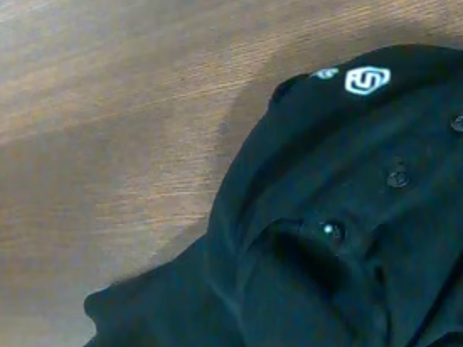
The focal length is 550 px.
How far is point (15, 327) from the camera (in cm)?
47.8
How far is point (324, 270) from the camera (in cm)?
27.1
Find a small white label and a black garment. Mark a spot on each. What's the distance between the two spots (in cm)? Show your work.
Small white label: at (367, 78), depth ~ 28.1 cm
Black garment: at (401, 219), depth ~ 25.9 cm
Difference in the image plane ~ 7.2 cm
Depth difference = 28.1 - 25.9 = 2.2 cm
Distance = sqrt(difference in the image plane**2 + depth difference**2) = sqrt(7.2**2 + 2.2**2) = 7.5 cm
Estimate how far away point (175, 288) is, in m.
0.377
